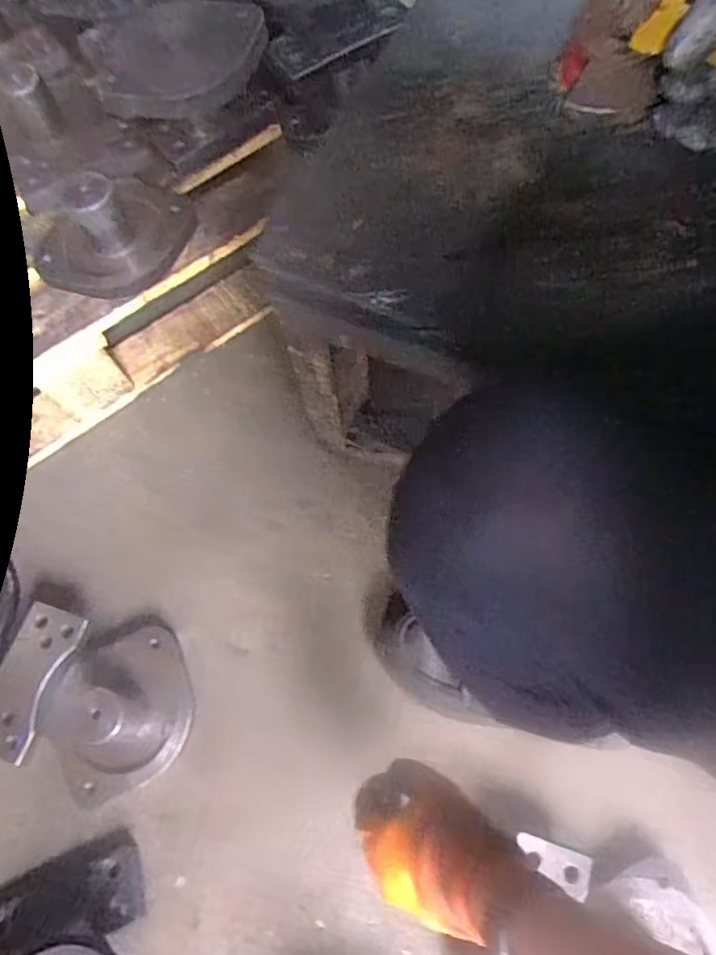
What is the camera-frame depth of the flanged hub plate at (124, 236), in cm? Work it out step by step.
Edges: (51, 216), (174, 264)
Actual span parallel to the image plane ≈ 13.6 cm
Span in pixels = √((174 - 51)² + (264 - 216)²) = 132 px
Focal length ≈ 620 px
Distance = focal length × actual span / span in pixels = 620 × 13.6 / 132 = 63.9 cm
